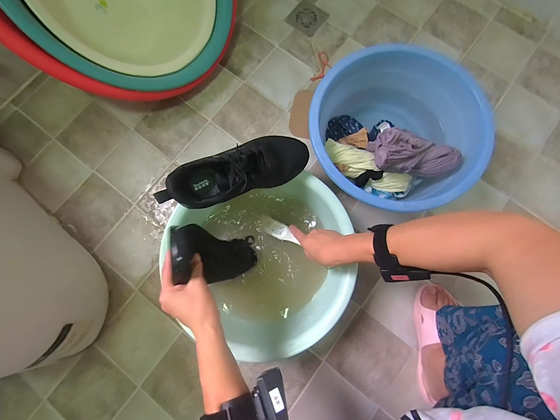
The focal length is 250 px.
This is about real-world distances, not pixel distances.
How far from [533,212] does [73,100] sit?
1.289 m

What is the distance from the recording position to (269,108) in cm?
71.3

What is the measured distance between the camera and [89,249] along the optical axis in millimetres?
646

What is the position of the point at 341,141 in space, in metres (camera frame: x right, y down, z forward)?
(0.146, -0.162, 0.606)

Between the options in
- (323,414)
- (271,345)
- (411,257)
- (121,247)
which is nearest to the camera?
(411,257)

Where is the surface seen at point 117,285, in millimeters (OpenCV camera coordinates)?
(-402, 187, 627)

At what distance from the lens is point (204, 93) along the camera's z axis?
0.726 meters

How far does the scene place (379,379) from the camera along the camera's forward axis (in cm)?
58.0

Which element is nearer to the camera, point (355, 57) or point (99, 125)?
point (355, 57)

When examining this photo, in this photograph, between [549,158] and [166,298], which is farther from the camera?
[549,158]

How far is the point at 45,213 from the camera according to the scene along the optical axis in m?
0.657

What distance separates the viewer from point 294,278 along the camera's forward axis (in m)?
0.576

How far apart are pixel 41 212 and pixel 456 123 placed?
1030 millimetres

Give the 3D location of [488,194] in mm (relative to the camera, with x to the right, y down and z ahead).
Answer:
(542, -41, 659)

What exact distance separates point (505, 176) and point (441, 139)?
9.17 inches

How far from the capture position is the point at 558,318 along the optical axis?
0.186 m

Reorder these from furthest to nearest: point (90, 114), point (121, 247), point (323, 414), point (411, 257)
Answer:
point (90, 114) > point (121, 247) > point (323, 414) > point (411, 257)

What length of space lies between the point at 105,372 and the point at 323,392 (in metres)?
0.513

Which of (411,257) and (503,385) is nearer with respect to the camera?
(503,385)

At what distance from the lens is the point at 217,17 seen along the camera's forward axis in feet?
2.164

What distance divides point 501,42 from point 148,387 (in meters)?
1.265

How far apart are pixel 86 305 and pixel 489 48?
1.221m

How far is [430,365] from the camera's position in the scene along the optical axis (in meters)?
0.526
